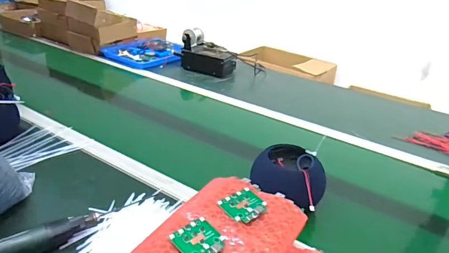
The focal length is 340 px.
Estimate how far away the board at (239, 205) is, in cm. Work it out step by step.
Endpoints: (228, 216), (257, 195)
Physical size ≈ 5.0 cm
Size in the image = √((257 − 228)² + (216 − 195)²) = 36 px
Depth = focal length × physical size / size in the image = 340 × 5.0 / 36 = 47.2 cm
